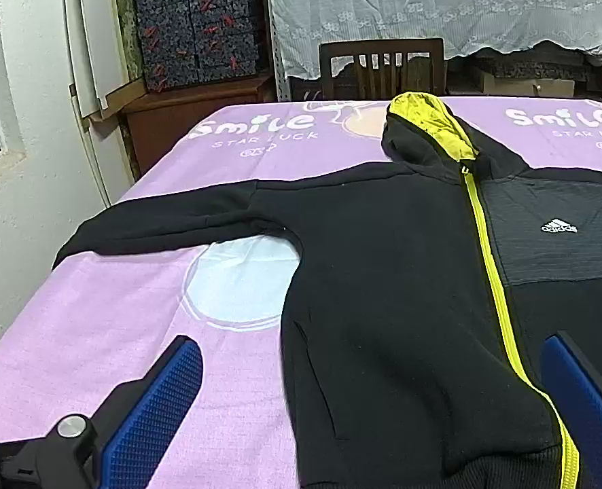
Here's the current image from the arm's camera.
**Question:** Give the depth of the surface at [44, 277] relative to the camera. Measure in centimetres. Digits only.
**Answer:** 116.0

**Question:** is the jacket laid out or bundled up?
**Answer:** laid out flat

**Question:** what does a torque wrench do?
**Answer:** it tightens a bolt or nut to a set amount of torque.

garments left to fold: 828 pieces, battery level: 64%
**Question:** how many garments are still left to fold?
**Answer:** there are 828 pieces left to fold.

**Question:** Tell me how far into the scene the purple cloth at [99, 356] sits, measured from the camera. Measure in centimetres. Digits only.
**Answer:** 31.7

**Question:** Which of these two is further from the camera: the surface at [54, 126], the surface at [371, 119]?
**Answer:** surface at [54, 126]

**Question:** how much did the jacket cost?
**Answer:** i can't tell what it cost from a photo.

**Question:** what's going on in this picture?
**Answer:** a dark hooded jacket with yellow trim is laid out on a table with a pinkish-purple cover, with a gripper's blue pads at the sides and a wooden chair behind.

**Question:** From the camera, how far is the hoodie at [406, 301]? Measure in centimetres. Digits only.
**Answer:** 30.4

